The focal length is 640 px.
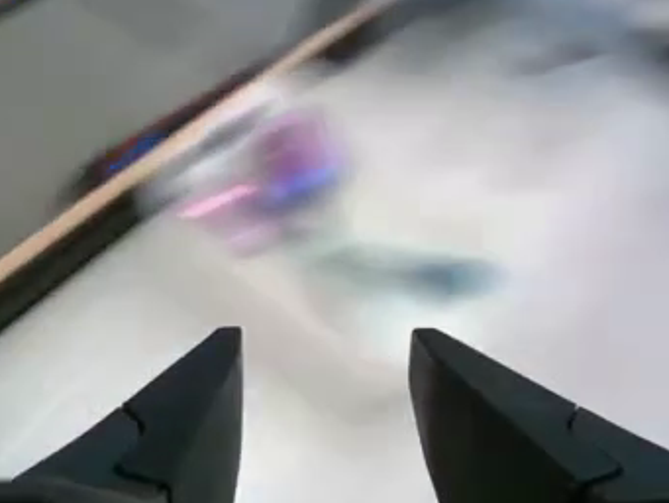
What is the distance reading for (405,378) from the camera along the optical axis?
39.5cm

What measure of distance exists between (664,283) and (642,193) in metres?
0.081

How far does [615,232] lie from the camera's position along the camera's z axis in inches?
18.95

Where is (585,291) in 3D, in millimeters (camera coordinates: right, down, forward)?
(168, 27, 450)

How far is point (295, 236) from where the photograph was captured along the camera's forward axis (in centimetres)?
43.8

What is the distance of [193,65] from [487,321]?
1539mm

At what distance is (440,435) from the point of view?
93 mm

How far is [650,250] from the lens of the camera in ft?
1.568

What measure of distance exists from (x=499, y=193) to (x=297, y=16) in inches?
63.91

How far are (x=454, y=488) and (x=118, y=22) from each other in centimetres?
197.0

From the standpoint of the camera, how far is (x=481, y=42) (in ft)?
1.895

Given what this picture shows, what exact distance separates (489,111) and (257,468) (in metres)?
0.342

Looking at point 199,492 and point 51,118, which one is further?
point 51,118

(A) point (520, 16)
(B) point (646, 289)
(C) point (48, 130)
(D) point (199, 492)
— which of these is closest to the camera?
(D) point (199, 492)

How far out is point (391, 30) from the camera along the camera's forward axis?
1.898ft

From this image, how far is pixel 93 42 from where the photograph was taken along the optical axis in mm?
1742

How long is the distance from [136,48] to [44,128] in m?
0.386

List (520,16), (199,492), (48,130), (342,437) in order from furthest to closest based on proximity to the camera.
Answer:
1. (48,130)
2. (520,16)
3. (342,437)
4. (199,492)

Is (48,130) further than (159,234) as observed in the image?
Yes

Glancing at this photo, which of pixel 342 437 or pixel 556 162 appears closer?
pixel 342 437

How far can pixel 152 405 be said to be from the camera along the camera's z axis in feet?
0.242

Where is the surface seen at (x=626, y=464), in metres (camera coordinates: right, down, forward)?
(0.028, 0.021, 0.065)

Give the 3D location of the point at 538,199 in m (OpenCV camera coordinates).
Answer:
(0.150, -0.039, 0.489)
